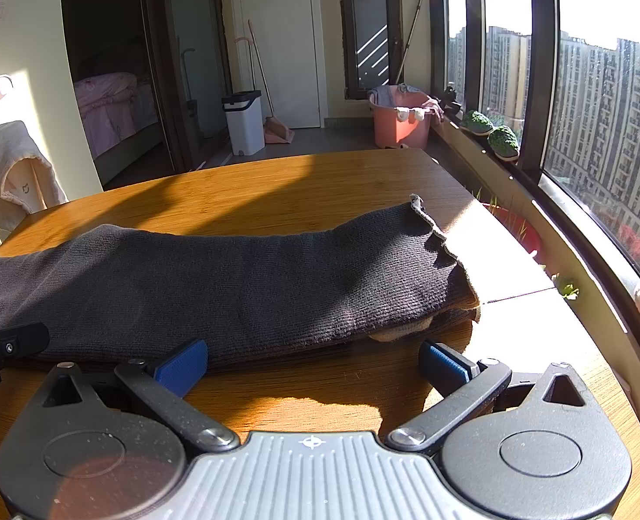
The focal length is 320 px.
is the surface at (561, 182) more distant from the lens than the surface at (168, 138) no
Tell me how far into the scene the surface at (442, 171) sits, measured from the camera. Give it in inches. approx. 13.2 inches
Which is at a greater distance from the camera, the surface at (133, 434) or the surface at (284, 326)? the surface at (284, 326)
What's the distance between the surface at (561, 182) and the surface at (168, 138), in inches? approx. 70.7 inches
